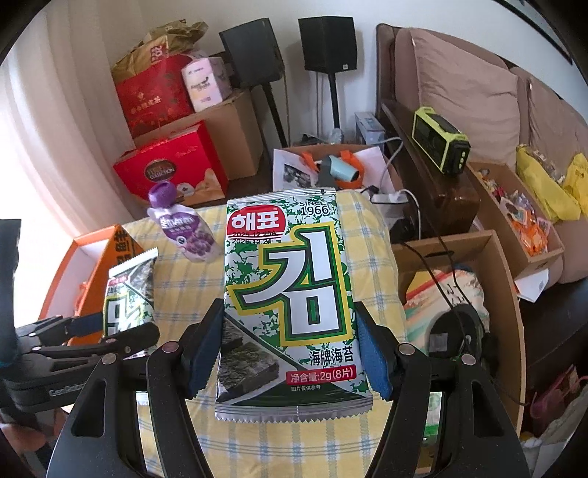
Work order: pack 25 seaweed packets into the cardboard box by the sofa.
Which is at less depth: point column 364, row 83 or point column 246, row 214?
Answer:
Point column 246, row 214
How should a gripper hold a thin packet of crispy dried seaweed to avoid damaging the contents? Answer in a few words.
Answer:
Gently, without crushing it
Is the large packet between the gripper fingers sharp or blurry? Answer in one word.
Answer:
Sharp
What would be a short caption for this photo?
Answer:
Gripper at a cluttered table
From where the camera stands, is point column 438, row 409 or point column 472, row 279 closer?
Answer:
Point column 438, row 409
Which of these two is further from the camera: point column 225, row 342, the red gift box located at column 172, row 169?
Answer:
The red gift box located at column 172, row 169
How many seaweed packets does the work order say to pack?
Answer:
25 packets
